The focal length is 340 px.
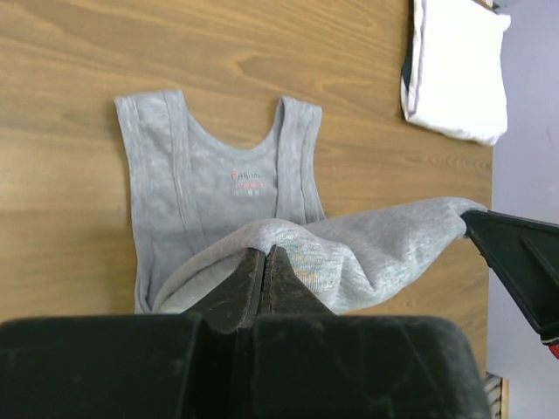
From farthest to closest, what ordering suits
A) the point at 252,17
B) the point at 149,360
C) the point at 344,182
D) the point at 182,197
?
the point at 344,182 → the point at 252,17 → the point at 182,197 → the point at 149,360

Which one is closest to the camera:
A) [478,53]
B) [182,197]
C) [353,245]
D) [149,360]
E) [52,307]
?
[149,360]

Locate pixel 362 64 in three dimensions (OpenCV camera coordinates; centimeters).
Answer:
(10.1, -18.8, 42.4)

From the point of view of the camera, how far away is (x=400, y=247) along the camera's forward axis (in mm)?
198

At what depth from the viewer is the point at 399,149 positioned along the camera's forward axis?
47.2 centimetres

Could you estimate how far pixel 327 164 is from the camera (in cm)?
39.3

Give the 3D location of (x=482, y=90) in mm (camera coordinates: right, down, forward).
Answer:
(317, -196, 534)

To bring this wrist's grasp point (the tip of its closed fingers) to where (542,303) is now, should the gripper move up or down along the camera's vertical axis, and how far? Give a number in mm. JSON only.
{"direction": "down", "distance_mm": 36}

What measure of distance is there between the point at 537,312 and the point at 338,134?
266 mm

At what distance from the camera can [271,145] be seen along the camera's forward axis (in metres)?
0.339

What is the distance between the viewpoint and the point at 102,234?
25.8cm

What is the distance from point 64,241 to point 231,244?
0.517 feet

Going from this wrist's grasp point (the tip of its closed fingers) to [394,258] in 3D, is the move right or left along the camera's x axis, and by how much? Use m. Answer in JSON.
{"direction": "right", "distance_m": 0.070}

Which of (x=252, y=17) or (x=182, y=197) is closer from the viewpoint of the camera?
(x=182, y=197)

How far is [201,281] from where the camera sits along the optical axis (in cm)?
18.3

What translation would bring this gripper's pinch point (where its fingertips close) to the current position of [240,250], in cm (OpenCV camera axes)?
(-1.2, 0.0, 0.2)

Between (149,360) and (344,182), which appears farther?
(344,182)

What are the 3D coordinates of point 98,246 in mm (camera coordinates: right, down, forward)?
(-139, 24, 256)

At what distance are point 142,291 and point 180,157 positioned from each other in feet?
0.367

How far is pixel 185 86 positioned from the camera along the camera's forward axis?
29.2 cm

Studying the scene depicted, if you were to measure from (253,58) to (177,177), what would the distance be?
14.1cm

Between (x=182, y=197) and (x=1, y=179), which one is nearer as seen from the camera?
(x=1, y=179)

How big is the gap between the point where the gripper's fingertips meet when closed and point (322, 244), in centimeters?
3.1

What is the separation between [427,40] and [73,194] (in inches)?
18.07

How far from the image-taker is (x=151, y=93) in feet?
0.878

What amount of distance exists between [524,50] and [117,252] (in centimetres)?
76.1

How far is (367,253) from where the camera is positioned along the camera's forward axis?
20.0cm
